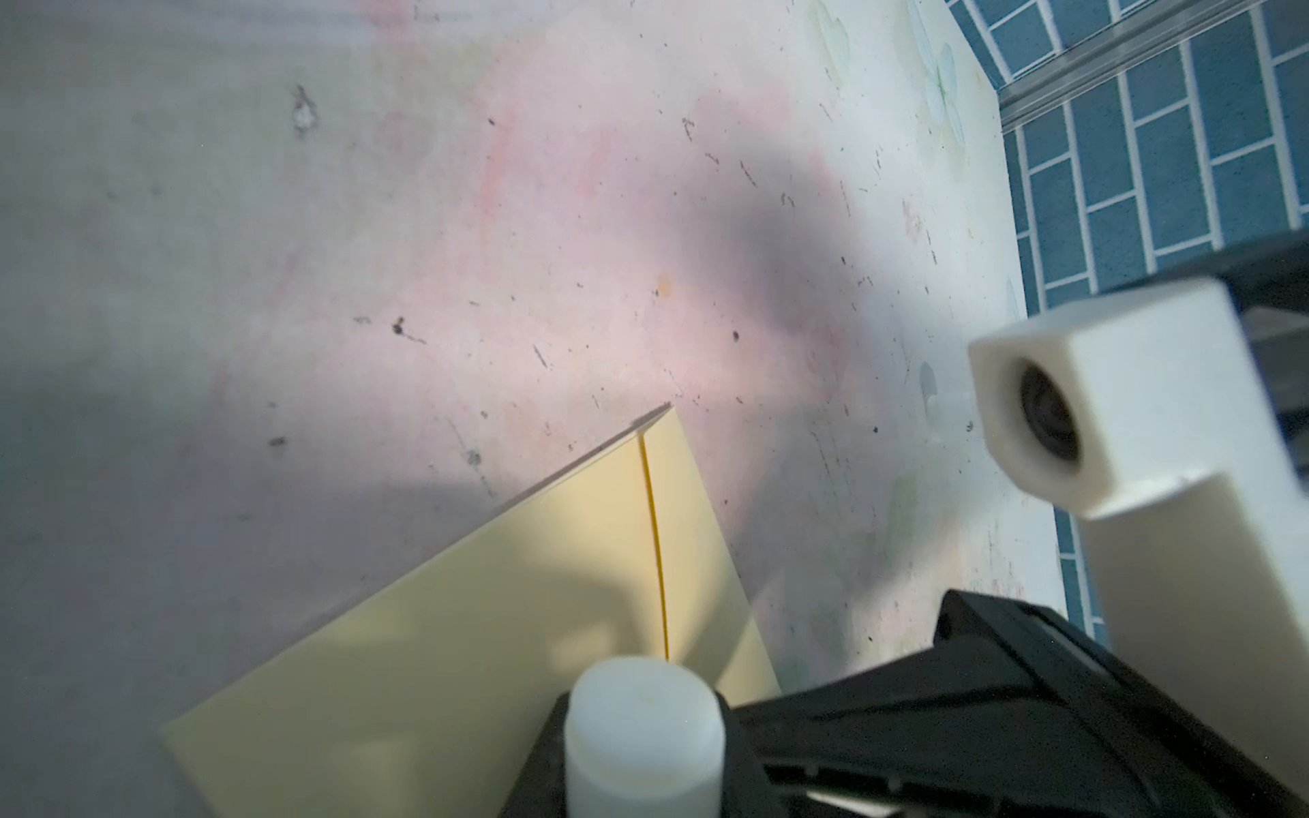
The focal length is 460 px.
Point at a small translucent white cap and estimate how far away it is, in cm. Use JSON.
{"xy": [643, 728], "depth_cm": 6.1}
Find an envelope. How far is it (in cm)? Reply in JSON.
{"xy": [393, 717], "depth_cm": 7.8}
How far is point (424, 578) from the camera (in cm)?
8.4
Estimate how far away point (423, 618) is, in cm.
8.3
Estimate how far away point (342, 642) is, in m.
0.07
